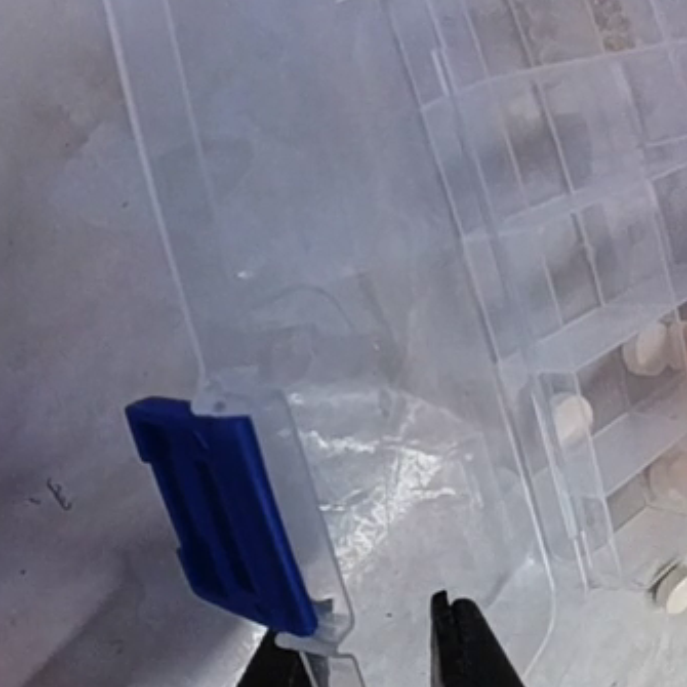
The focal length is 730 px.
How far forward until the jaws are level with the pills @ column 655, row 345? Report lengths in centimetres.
7.0
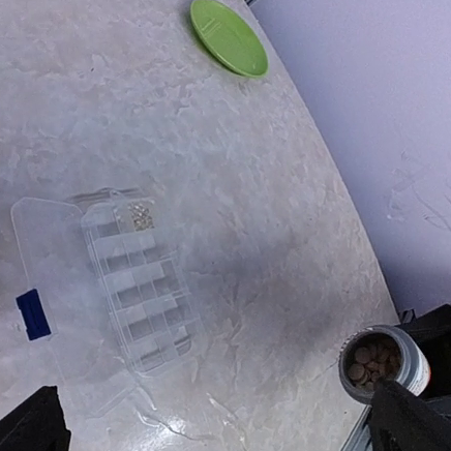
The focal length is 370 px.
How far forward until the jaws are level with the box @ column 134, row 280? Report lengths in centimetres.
16.3
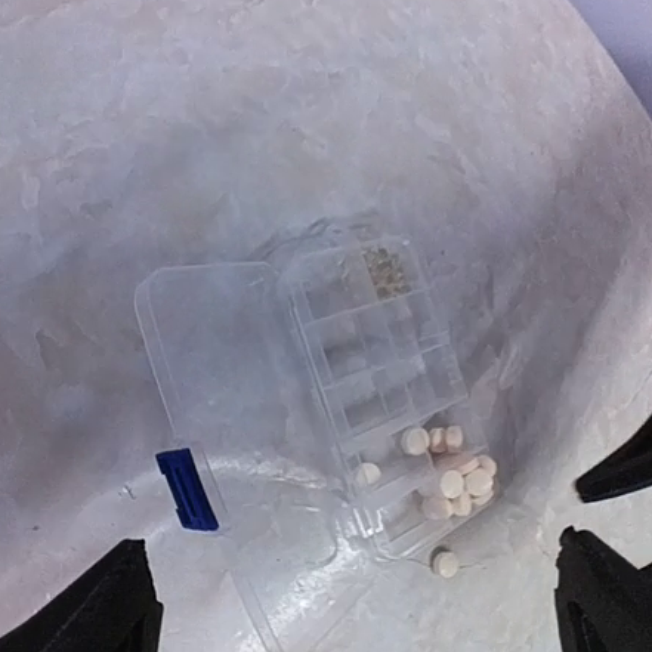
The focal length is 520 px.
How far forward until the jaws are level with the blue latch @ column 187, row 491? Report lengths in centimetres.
4.2
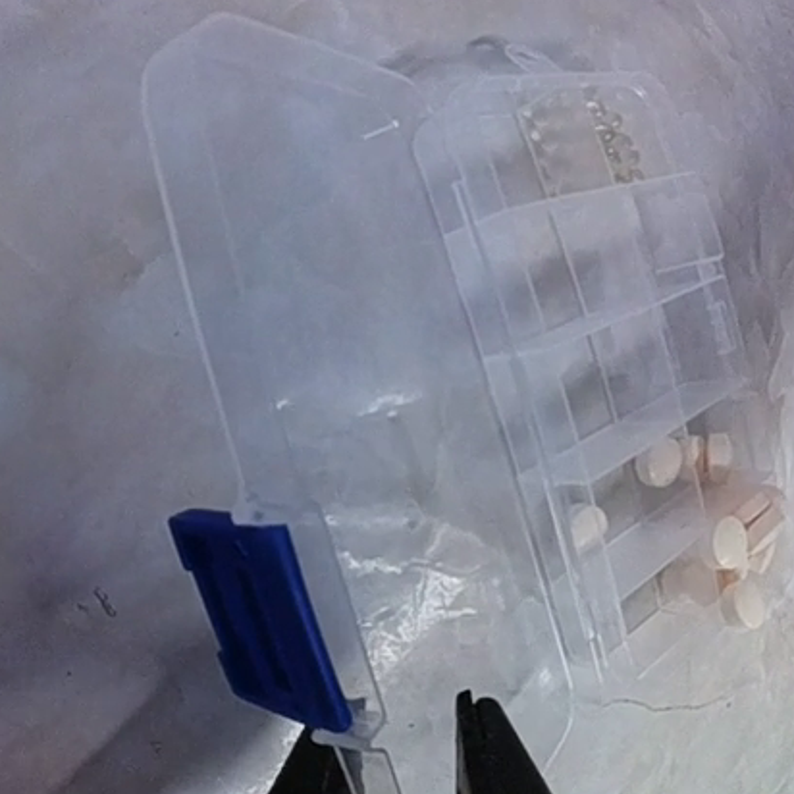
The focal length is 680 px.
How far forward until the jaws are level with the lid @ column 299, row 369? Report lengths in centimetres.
4.3
